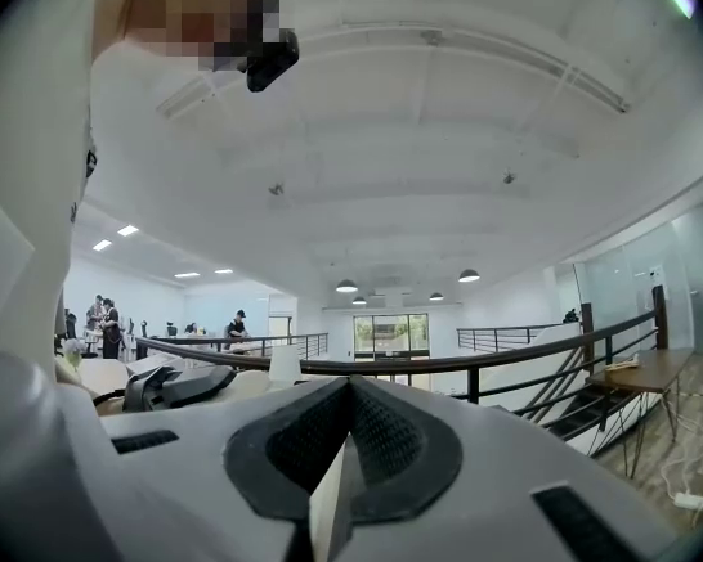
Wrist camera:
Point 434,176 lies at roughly 3.05 m from the camera.
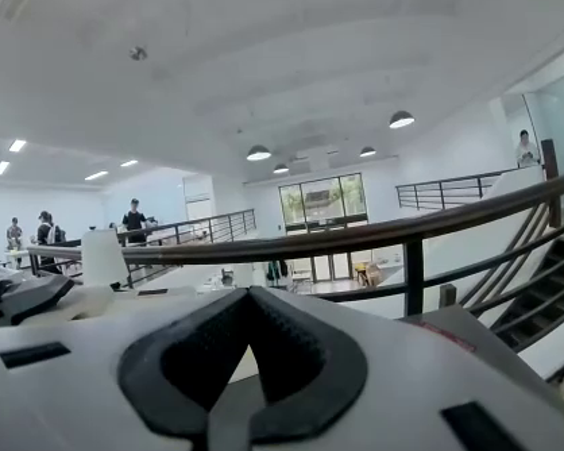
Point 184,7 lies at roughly 1.41 m from the camera.
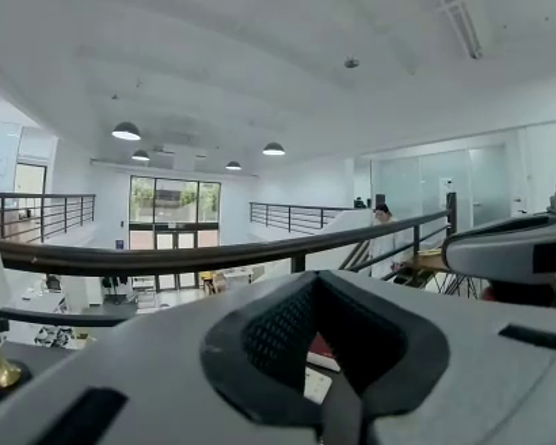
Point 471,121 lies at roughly 2.15 m from the camera.
